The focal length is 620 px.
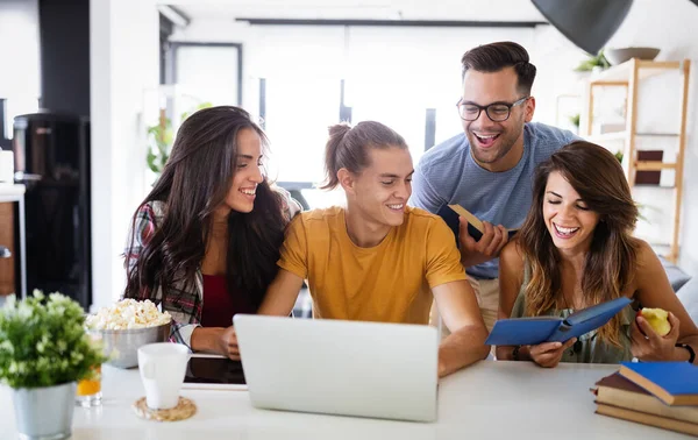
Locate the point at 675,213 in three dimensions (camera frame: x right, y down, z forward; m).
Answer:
(1.75, -0.03, 3.30)

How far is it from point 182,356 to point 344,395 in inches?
11.2

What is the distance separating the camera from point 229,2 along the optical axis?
5.38m

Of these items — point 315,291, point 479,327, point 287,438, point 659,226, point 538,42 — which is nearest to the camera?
point 287,438

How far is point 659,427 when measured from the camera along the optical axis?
1.05 meters

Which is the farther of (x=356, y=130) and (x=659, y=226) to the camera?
(x=659, y=226)

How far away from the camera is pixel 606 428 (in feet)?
3.43

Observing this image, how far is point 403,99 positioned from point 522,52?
196 inches

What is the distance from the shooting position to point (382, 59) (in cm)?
691

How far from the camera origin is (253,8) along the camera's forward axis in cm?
639

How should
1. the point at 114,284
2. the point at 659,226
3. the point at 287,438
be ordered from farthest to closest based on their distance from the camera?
the point at 114,284 > the point at 659,226 > the point at 287,438

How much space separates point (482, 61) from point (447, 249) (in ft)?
2.27

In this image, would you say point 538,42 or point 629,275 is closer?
point 629,275

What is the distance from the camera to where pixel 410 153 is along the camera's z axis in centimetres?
175

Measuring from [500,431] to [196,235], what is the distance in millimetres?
1038

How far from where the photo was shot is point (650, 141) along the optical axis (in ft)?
11.6

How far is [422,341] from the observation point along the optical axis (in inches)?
37.9

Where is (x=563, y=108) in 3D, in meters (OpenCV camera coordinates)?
(2.14, -1.11, 6.15)

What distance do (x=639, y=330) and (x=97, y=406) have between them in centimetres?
117

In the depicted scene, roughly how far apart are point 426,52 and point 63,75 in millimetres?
3884

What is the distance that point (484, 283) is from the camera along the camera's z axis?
2.27m

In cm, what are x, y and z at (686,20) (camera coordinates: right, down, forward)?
(182, -107, 332)

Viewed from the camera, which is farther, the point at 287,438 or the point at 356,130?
the point at 356,130
